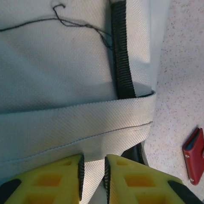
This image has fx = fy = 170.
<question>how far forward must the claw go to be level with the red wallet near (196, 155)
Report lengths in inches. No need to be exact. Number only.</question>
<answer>7</answer>
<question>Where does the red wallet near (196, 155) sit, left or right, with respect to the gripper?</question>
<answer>right</answer>
